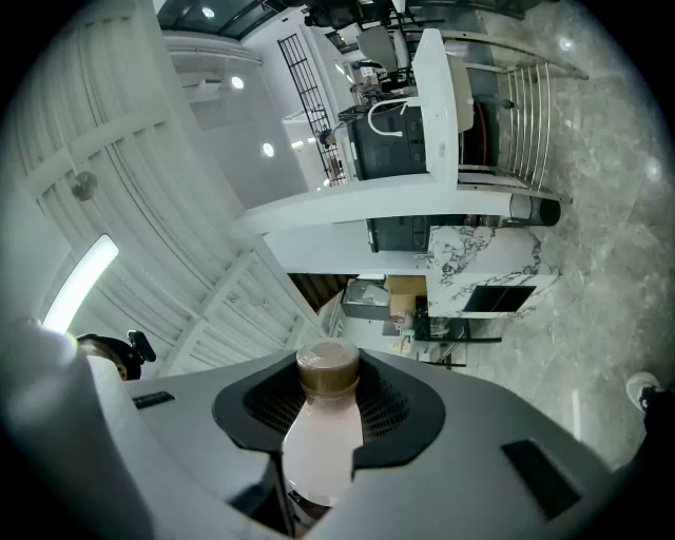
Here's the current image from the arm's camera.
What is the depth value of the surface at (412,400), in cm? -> 5.7
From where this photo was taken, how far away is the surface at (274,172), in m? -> 4.257
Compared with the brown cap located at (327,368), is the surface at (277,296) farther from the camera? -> yes
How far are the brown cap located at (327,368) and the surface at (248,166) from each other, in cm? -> 492.6
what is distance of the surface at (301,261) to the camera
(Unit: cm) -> 238.6
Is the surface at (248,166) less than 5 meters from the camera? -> yes
